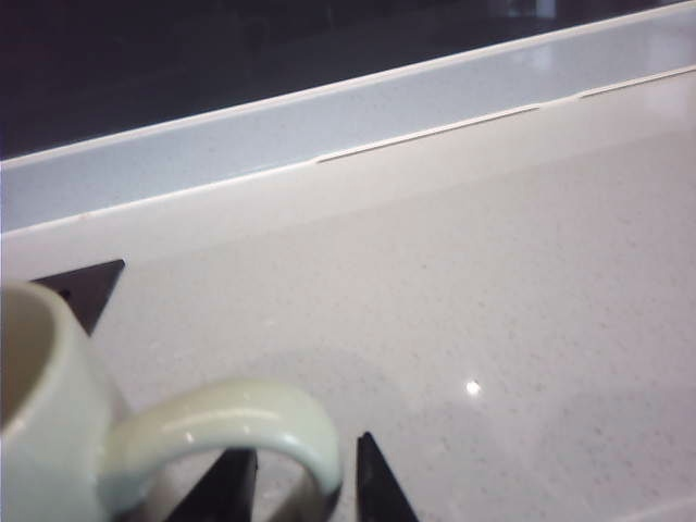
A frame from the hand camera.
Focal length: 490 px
Work out how far the mug seen at (65,424) is from the table seen at (488,326). Report lengths in centimetres. No need to be exact. -> 16 cm.
Guess how far the surface at (660,240) is from the lens. Report lengths in centimetres. No need to be exact. -> 23 cm.
need distance the surface at (198,57) to the surface at (51,430)
Report lengths in centimetres. No need to be exact. -> 36 cm.
Verify: the table seen at (488,326) has smaller depth from the camera than the mug seen at (65,424). -> No.
I need the actual distance from the surface at (290,237) to the surface at (669,413), not the on-screen one. Report lengths in centimetres. No need to be exact. -> 21 cm.
Say the depth of the surface at (669,413). Report lengths in centimetres. No need to be exact. -> 15 cm.
Of the surface at (51,430) and the surface at (604,124), which sits deeper in the scene? -> The surface at (604,124).
